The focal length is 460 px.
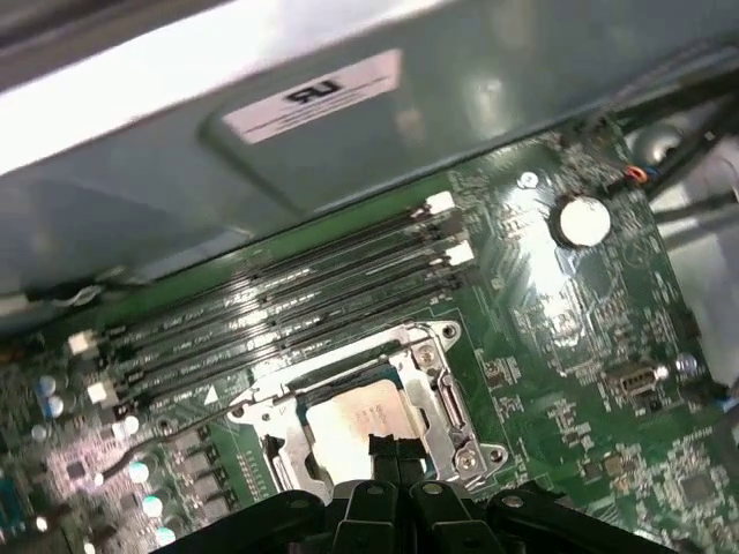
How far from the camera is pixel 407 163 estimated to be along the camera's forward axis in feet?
0.535

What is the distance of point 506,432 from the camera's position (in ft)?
0.631

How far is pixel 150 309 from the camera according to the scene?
0.190m

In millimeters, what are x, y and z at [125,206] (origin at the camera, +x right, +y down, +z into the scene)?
(-54, -17, 100)

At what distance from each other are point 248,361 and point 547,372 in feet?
0.413

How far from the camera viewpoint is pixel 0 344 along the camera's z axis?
19.3 cm

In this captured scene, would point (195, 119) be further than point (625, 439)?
No

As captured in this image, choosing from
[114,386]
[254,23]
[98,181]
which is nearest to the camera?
[254,23]

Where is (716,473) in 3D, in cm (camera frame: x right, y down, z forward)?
(14.8, 8.1, 19.2)

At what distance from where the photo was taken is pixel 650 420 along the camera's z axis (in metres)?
0.192

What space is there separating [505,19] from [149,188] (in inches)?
2.95

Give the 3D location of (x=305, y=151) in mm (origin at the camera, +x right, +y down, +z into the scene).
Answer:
(-15, -30, 106)

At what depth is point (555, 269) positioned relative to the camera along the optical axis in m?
0.190

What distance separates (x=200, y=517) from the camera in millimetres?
194

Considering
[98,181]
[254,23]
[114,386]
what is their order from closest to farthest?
[254,23], [98,181], [114,386]

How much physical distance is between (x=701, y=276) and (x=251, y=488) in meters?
0.220

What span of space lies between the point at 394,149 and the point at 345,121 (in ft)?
0.138

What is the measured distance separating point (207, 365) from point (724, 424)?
205 mm

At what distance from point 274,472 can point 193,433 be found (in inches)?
1.45

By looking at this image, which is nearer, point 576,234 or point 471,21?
point 471,21

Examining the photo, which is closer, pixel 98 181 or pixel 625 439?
pixel 98 181

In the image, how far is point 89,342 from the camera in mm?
176

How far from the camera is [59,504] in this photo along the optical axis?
7.63 inches
